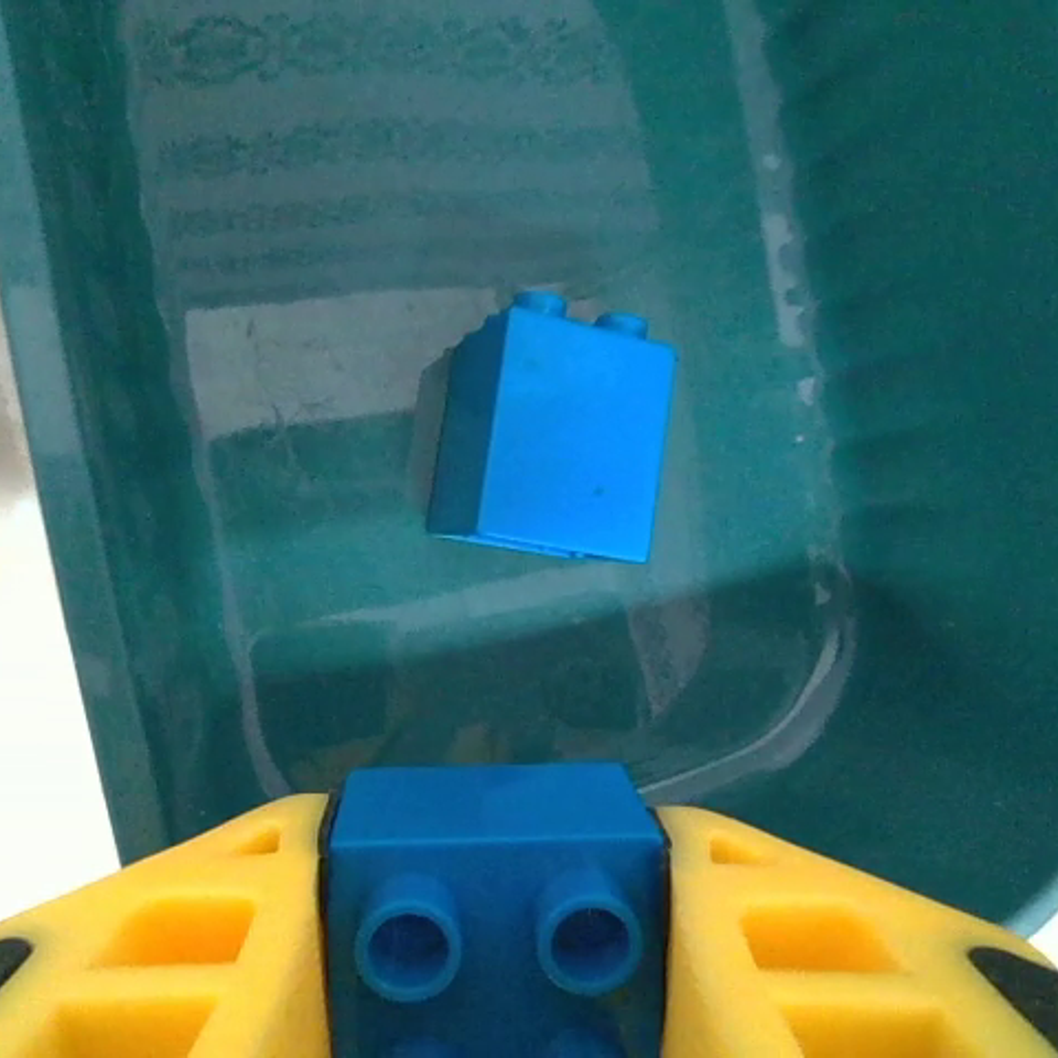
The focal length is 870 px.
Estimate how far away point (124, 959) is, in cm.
6.5
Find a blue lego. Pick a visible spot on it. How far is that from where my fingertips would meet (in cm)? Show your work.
Where the fingertips would meet: at (497, 852), depth ≈ 9.4 cm
Blue lego: at (556, 397), depth ≈ 14.5 cm
Forward = object depth - fingertip depth = 14.5 - 9.4 = 5.1 cm
Right of the fingertips ≈ 1.0 cm
Down from the fingertips ≈ -5.7 cm
Distance = √(forward² + right² + down²) = √(5.1² + 1.0² + (-5.7)²) = 7.7 cm
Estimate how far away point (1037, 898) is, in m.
0.14
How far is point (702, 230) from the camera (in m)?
0.19
